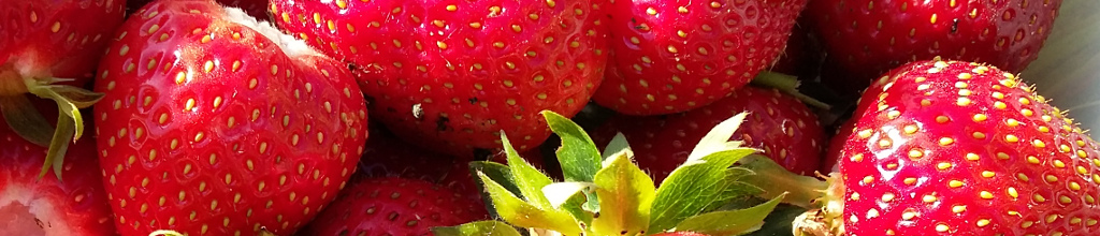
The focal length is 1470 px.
what is distance of the strawberry at (761,131) to the camera
Options: 5.1 inches | 7.6 inches | 16.9 inches | 11.3 inches
7.6 inches

What's the depth to the strawberry stem at (783,182)?
Options: 3.5 inches | 7.0 inches
7.0 inches

Need depth of the spot at pixel (18,137) from the camera.
Options: 3.0 inches | 6.4 inches | 4.4 inches
6.4 inches

